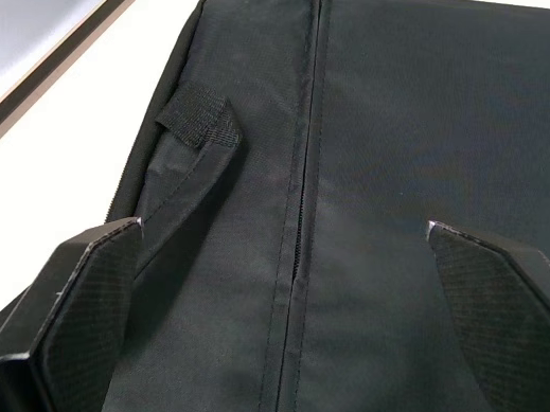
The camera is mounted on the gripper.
Q: how far away is the laptop bag @ (x=387, y=155) from the camera in this shot
A: 0.230 metres
B: 0.864 metres
C: 0.446 metres
A: A
Q: Which sits further from the lens, the spot at (x=83, y=262) or the spot at (x=5, y=246)?
A: the spot at (x=83, y=262)
B: the spot at (x=5, y=246)
A: B
Q: I'm wondering how far the spot at (x=256, y=229) is from the laptop bag @ (x=387, y=155).
A: 0.044 metres
B: 0.083 metres
A: B
Q: Ranking the spot at (x=482, y=339) and the spot at (x=267, y=110) by distance from the camera, which comes out farther?
A: the spot at (x=482, y=339)
B: the spot at (x=267, y=110)
A: B
Q: What's the extra depth of the spot at (x=309, y=67) beyond the spot at (x=256, y=229)?
A: 0.048 metres
B: 0.034 metres
C: 0.023 metres
A: A
